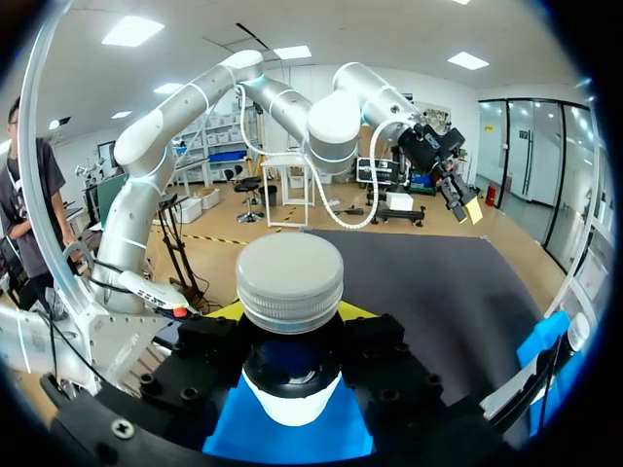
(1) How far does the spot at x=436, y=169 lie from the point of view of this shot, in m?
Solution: about 0.262 m
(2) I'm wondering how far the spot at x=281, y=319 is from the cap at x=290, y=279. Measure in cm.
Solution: about 1.6 cm
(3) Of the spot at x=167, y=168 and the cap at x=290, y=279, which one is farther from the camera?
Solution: the spot at x=167, y=168
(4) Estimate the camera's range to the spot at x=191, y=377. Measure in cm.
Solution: about 4.9 cm
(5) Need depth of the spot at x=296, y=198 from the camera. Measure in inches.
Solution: about 119.4 in
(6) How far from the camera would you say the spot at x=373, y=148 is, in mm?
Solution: about 329 mm
